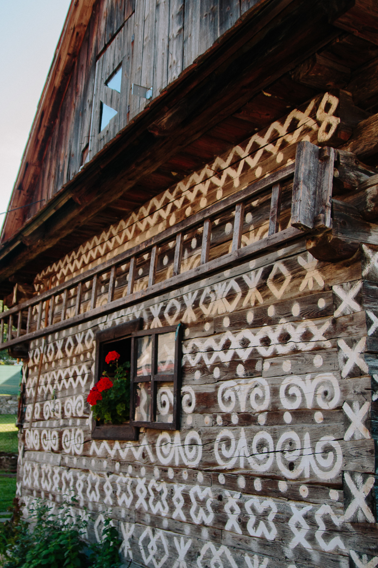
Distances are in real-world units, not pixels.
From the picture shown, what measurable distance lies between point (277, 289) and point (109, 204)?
2607 millimetres

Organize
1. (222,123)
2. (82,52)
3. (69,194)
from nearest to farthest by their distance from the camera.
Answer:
1. (222,123)
2. (69,194)
3. (82,52)

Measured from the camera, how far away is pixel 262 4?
10.3 ft

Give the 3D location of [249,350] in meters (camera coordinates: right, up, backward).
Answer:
(0.44, -0.49, -3.99)

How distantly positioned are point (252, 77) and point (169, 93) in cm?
64

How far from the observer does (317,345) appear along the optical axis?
345 cm

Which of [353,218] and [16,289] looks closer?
[353,218]

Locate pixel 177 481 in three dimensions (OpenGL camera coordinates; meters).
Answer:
(-0.10, -1.67, -4.61)

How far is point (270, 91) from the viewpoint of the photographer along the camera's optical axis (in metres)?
3.81

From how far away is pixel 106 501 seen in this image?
226 inches

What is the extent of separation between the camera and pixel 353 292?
329 cm

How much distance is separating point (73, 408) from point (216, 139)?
13.1ft

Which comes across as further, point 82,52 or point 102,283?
point 82,52

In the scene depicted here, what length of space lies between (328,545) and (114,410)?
2899 millimetres

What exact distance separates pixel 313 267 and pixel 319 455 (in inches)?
45.7

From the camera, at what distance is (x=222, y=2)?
5.12 metres

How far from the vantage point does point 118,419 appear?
5.64 meters

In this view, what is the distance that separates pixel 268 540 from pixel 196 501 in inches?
34.4

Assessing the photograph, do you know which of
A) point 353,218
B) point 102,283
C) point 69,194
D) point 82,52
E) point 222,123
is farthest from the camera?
point 82,52

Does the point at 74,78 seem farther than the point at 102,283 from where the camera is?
Yes

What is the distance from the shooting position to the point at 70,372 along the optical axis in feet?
23.2

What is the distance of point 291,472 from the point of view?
11.4 feet

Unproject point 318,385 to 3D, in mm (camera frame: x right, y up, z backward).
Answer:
(799, -624, -3406)
